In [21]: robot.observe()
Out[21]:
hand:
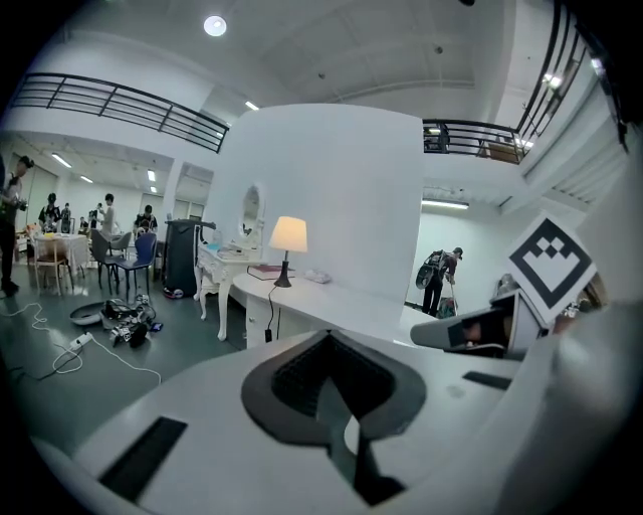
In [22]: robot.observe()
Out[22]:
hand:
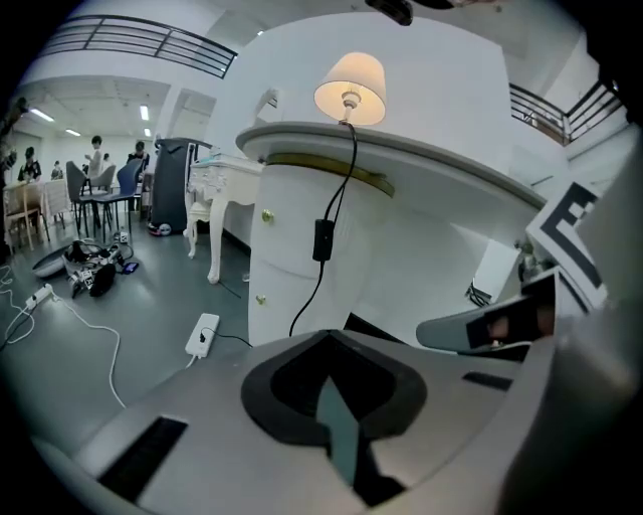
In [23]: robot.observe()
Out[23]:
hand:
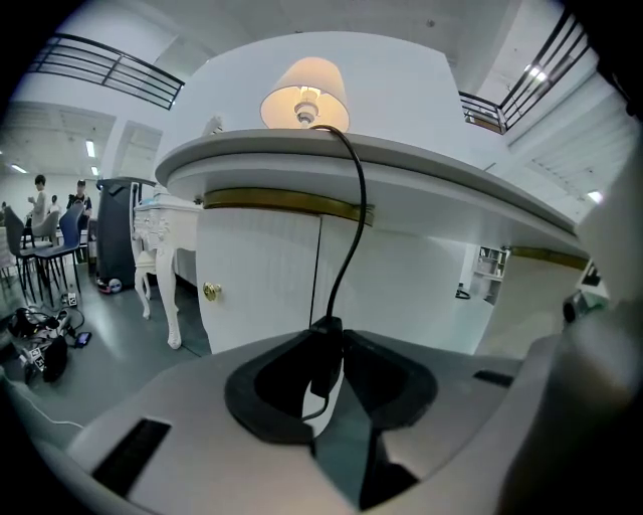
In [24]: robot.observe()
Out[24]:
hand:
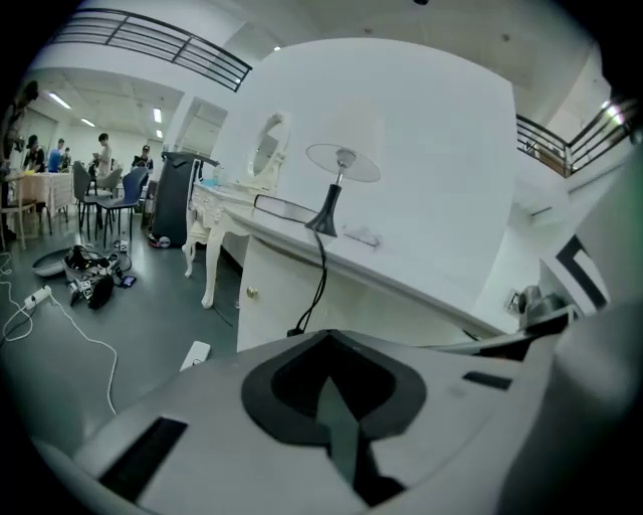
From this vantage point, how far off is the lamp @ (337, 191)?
0.391 m.
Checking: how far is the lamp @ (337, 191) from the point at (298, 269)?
0.238 m.
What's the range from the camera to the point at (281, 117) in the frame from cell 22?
0.923 m.
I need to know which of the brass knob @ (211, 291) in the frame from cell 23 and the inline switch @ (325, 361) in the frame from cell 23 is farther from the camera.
The brass knob.
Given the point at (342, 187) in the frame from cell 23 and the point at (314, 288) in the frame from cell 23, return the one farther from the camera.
The point at (314, 288) in the frame from cell 23.
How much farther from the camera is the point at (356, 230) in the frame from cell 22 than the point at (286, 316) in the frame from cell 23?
0.132 m.
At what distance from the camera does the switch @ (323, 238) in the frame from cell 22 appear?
0.210 m.
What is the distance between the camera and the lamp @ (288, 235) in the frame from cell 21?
0.738 m.
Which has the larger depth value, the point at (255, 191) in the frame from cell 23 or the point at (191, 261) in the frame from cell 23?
The point at (191, 261) in the frame from cell 23.
